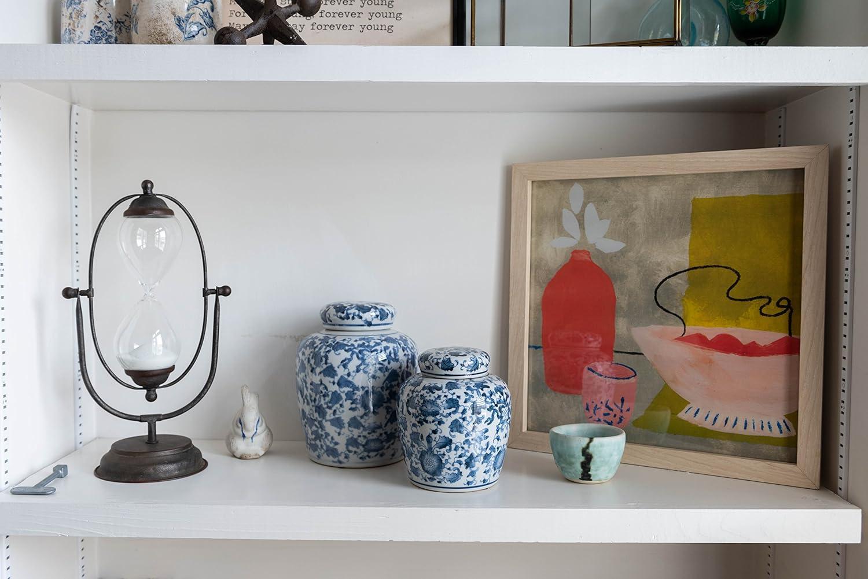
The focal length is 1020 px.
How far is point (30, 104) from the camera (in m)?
1.182
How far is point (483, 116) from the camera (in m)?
1.339
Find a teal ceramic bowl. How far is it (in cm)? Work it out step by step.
Location: (587, 450)
Edges: (551, 448), (622, 454)
Size in pixels = √((622 − 551)² + (454 − 448)²) = 71 px
Actual size ≈ 8.1 cm
Distance from the camera = focal length × actual size ÷ size in pixels = 1020 × 8.1 ÷ 71 = 116.4 cm
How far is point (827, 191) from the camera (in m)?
1.138
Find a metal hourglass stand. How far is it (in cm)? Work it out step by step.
Location: (149, 342)
Edges: (149, 180), (149, 480)
Size in pixels = 480 − 180 = 300 px
Actual size ≈ 34.9 cm
Distance from the camera = focal length × actual size ÷ size in pixels = 1020 × 34.9 ÷ 300 = 118.7 cm
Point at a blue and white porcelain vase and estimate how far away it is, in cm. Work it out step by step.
Location: (353, 384)
Edges: (346, 466), (360, 301)
Size in pixels = √((360 − 346)² + (466 − 301)²) = 166 px
Actual size ≈ 19.7 cm
Distance from the camera = focal length × actual size ÷ size in pixels = 1020 × 19.7 ÷ 166 = 121.0 cm
